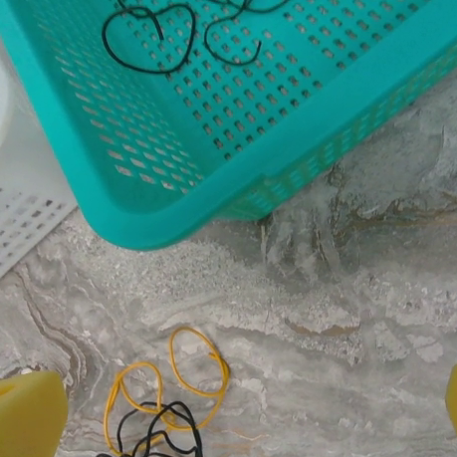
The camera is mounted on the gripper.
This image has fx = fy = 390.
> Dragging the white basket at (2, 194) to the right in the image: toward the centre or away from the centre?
toward the centre
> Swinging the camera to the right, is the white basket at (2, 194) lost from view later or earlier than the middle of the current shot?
earlier
